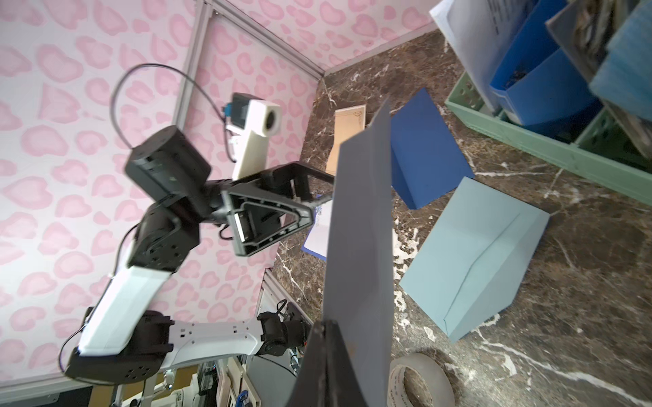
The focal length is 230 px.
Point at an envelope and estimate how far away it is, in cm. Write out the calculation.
Location: (463, 277)
Edge pixels: (436, 324), (513, 197)
Span in the image = sqrt((513 - 436)^2 + (324 - 197)^2) = 149 px
True span ≈ 22.0 cm
Depth = focal length * true span / span in the image = 230 * 22.0 / 149 = 34.0 cm
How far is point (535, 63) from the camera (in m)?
0.237
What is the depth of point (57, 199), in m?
0.555
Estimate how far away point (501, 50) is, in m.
0.232
